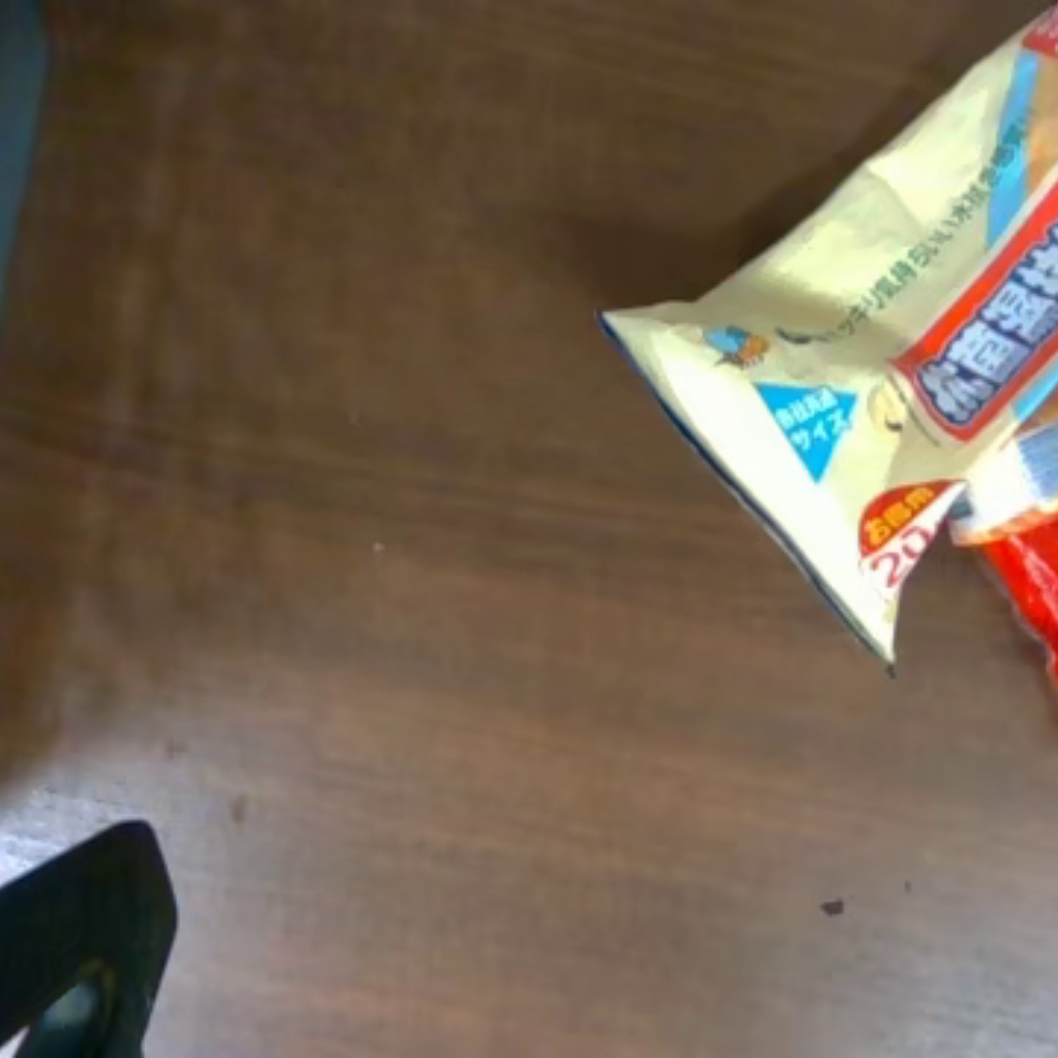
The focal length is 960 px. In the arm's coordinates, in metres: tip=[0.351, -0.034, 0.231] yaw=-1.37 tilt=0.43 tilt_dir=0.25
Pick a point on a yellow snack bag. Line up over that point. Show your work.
Yellow snack bag: pixel (1018, 239)
Where the gripper would land: (659, 610)
Offset right in the picture ≈ 0.109 m
Offset up in the picture ≈ 0.118 m
Picture right, in the arm's axes = (cos(yaw), sin(yaw)) = (cos(-1.37), sin(-1.37)) = (0.199, -0.980)
Picture up, in the arm's axes = (-sin(yaw), cos(yaw)) = (0.980, 0.199)
Move = offset right × picture right + offset up × picture up = 0.109 × (0.199, -0.980) + 0.118 × (0.980, 0.199) = (0.137, -0.083) m
Target = tip + move = (0.351, -0.034) + (0.137, -0.083) = (0.488, -0.117) m
Length of the move = √(0.137² + (-0.083)²) = 0.160 m
Lined up before moving (within 0.02 m)? 0.160 ≥ 0.02, so no
